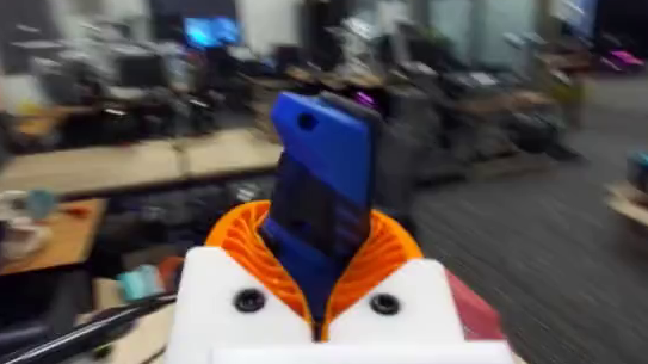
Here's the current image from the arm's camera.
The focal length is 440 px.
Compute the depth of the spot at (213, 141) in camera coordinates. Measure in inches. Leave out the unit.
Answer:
106.7
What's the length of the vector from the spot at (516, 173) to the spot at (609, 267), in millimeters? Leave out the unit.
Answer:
1729
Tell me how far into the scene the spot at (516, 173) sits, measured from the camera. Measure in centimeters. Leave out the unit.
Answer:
434.9
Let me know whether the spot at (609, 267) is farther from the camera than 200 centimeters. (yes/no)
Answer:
yes
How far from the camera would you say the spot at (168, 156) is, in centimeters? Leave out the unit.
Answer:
240.2
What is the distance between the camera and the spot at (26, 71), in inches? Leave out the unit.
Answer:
178.8
